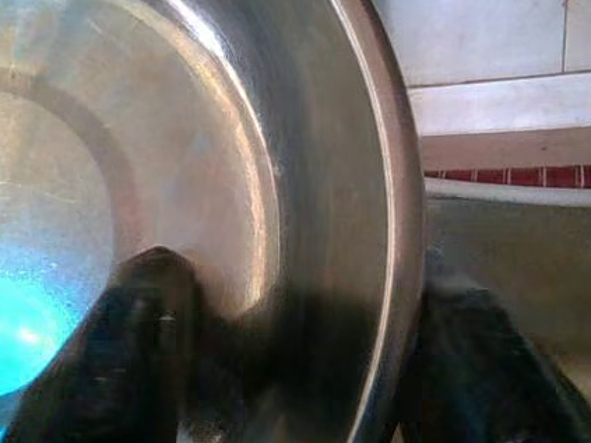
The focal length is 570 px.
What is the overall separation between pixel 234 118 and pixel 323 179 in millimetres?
27

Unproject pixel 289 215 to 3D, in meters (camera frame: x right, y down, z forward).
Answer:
(-0.001, -0.001, 0.104)

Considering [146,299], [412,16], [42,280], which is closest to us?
[146,299]

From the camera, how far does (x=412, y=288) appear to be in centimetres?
7.4

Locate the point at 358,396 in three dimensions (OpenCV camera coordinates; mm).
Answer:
(8, 22, 71)

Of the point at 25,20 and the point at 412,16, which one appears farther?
the point at 412,16

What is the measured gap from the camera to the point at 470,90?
1.279ft

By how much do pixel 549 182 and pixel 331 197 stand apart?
0.278 m

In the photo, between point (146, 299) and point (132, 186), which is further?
point (132, 186)

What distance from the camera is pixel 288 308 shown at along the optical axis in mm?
100

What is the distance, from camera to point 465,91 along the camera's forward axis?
1.282 feet

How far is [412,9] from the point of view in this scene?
376 millimetres

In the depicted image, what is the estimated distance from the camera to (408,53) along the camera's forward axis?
391mm

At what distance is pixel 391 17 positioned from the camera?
383 millimetres

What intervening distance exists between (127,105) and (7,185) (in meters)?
0.030

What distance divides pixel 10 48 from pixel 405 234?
95mm

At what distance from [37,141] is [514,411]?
0.332 ft

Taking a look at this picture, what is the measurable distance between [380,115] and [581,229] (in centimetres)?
28.5

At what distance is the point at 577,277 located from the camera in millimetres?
335

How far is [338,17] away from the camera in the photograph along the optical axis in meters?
0.081

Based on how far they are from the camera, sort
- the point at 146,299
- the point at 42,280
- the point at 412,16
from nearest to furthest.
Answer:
the point at 146,299 → the point at 42,280 → the point at 412,16

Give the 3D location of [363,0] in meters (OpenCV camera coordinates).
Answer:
(0.009, -0.030, 0.080)

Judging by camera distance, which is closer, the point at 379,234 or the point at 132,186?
the point at 379,234
